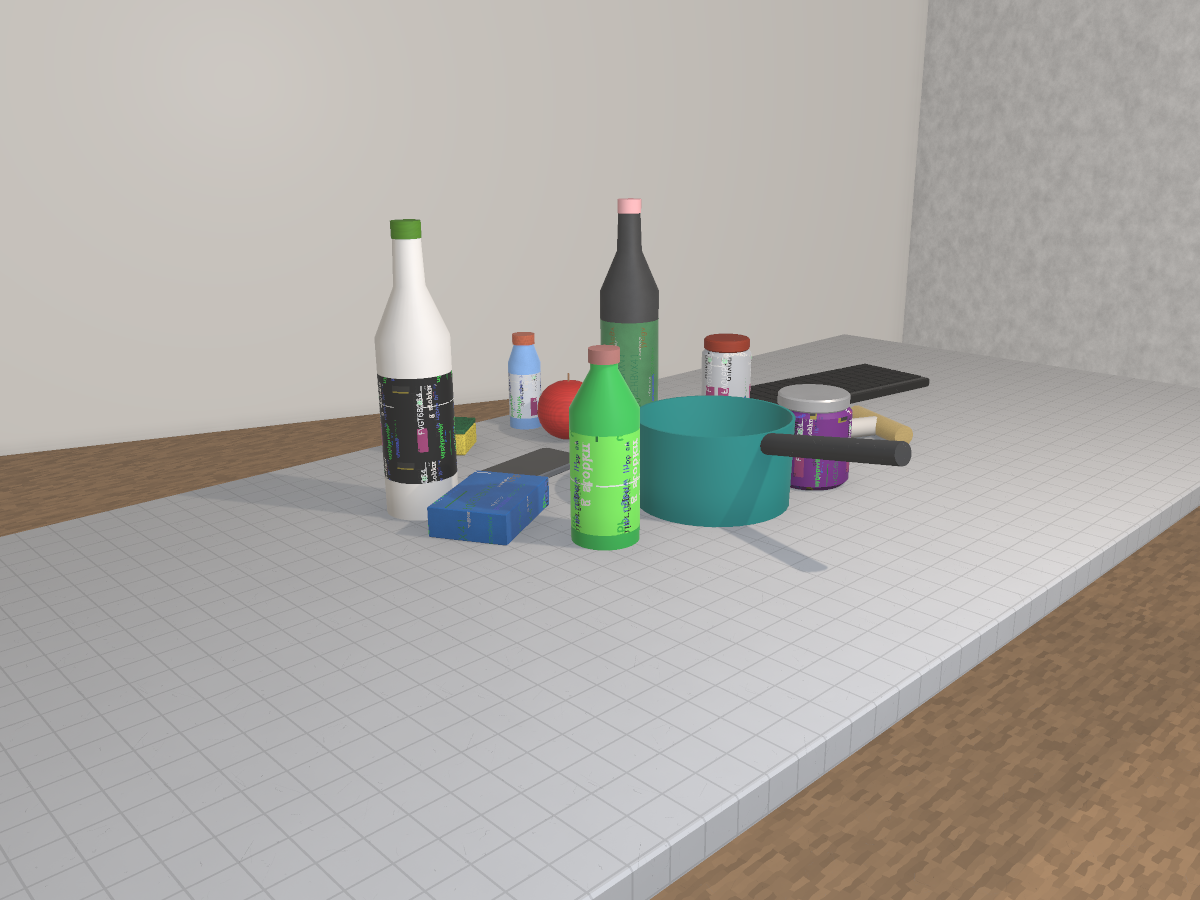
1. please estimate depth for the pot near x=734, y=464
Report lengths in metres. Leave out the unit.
1.03
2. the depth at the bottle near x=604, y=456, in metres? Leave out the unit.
0.96
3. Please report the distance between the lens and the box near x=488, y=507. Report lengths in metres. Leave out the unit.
1.02
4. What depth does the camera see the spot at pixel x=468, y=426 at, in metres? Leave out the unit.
1.29
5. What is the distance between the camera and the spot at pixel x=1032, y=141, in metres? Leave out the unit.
4.38
